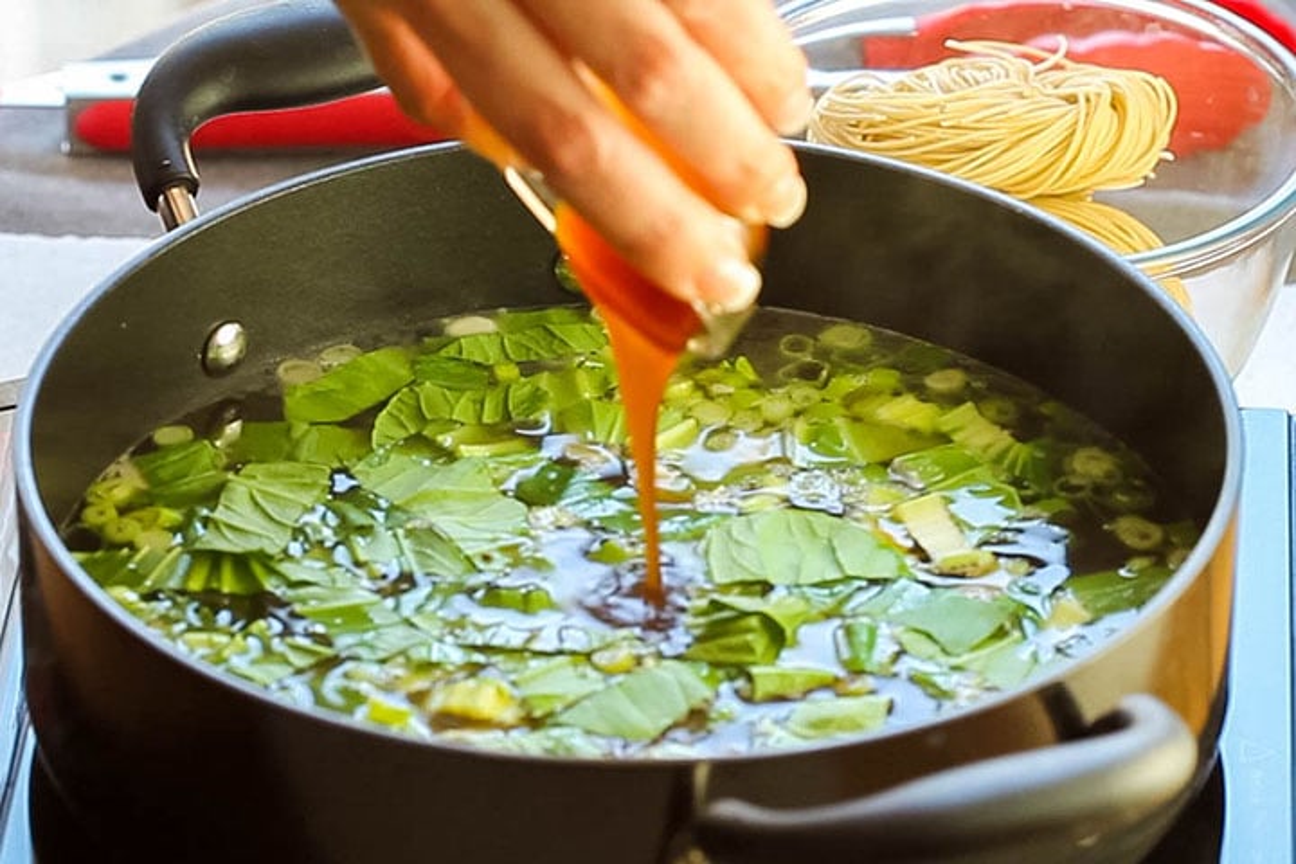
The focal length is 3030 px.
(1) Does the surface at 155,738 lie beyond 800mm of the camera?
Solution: no
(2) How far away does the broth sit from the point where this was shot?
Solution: roughly 749mm
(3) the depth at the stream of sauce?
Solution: roughly 680mm
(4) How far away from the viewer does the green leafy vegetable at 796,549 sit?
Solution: roughly 736mm
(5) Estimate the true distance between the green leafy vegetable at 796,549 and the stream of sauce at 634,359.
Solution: roughly 82mm
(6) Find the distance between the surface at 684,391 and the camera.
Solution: roughly 819mm
